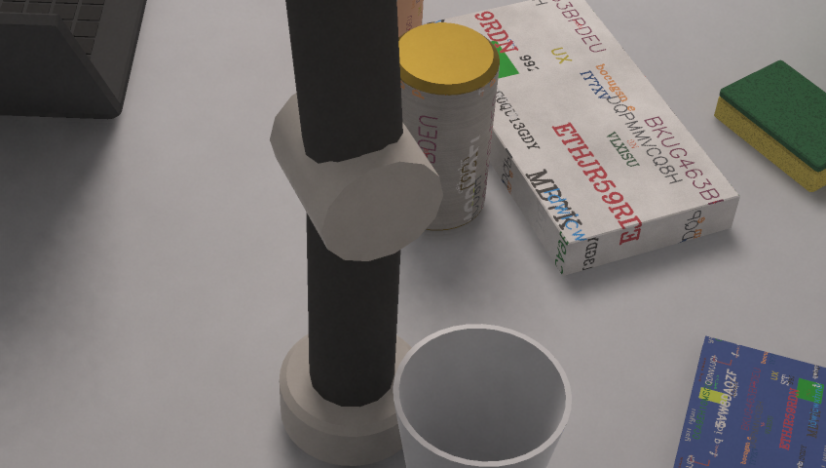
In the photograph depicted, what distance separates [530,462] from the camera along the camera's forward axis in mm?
699

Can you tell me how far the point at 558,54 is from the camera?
1.008 meters

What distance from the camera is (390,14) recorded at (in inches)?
23.75

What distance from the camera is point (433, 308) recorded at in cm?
88.0

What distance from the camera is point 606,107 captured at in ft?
3.183

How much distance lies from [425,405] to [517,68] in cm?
31.4

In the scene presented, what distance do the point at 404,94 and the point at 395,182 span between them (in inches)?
8.06

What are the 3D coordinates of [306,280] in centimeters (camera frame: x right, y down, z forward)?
(-6.6, 2.9, 89.2)

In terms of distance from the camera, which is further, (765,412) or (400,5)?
(400,5)

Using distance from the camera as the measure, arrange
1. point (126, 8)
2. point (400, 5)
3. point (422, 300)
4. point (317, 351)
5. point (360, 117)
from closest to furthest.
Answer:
point (360, 117) < point (317, 351) < point (422, 300) < point (400, 5) < point (126, 8)

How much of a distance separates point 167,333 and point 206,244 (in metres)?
0.076

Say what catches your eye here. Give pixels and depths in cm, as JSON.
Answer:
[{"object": "box", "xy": [592, 140], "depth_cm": 94.7}]

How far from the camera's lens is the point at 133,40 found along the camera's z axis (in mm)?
1031

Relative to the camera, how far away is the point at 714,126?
1.007 metres

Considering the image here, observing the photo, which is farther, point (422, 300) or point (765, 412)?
point (422, 300)

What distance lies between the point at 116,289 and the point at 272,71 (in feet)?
0.739

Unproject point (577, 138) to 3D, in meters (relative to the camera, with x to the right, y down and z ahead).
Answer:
(0.108, -0.062, 0.947)

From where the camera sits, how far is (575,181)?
91.9cm
